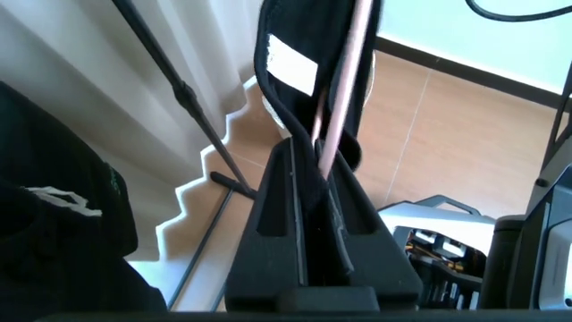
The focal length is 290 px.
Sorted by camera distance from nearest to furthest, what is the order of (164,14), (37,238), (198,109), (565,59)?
(37,238) < (198,109) < (164,14) < (565,59)

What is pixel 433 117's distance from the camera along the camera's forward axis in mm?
1351

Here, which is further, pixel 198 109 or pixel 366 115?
pixel 366 115

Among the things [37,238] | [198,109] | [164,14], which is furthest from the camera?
[164,14]

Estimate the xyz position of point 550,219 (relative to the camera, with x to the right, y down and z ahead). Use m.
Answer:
(0.317, 0.070, 0.342)

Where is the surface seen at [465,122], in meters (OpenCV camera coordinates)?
(0.838, -0.175, 1.330)

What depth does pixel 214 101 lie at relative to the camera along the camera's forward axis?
111.9cm

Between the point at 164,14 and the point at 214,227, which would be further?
the point at 214,227

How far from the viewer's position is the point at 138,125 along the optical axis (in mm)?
767

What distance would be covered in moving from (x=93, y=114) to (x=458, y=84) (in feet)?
4.921

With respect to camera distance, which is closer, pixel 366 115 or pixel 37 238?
pixel 37 238

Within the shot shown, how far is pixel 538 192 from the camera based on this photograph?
37.7 centimetres

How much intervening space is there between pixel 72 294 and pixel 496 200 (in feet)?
4.674

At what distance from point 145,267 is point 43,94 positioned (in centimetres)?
91.1

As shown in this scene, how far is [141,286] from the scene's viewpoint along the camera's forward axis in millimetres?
521

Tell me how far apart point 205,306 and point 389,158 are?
988mm

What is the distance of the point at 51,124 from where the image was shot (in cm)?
44.3

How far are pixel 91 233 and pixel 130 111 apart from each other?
384 millimetres

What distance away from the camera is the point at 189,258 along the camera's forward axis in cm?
120.6

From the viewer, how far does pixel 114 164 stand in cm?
81.4

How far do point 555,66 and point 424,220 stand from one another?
0.859 metres

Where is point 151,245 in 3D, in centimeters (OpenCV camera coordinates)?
(-52.3, 33.4, 113.7)

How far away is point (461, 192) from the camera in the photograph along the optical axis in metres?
1.221
